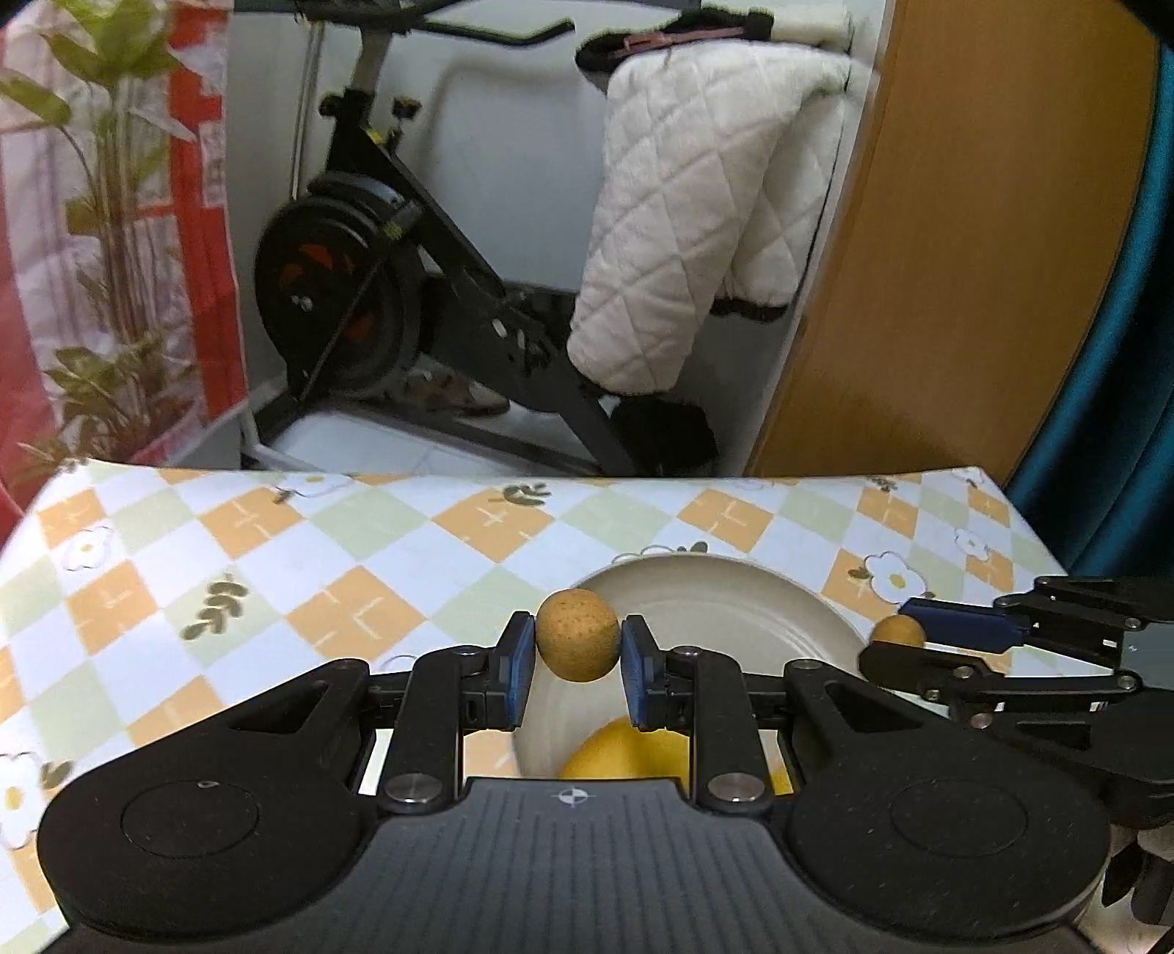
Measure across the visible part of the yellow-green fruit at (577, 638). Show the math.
True size ≈ 2.5 cm
Edge pixels: (577, 589), (577, 681)
Size in pixels = 681 - 589 = 92 px
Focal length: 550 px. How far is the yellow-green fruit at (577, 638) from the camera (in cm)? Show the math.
Depth = focal length * true size / size in pixels = 550 * 2.5 / 92 = 14.9 cm
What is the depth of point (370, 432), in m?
1.18
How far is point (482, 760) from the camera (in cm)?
22.0
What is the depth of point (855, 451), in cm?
56.4
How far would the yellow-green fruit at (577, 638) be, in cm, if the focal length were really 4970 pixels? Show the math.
Depth = focal length * true size / size in pixels = 4970 * 2.5 / 92 = 135.1 cm
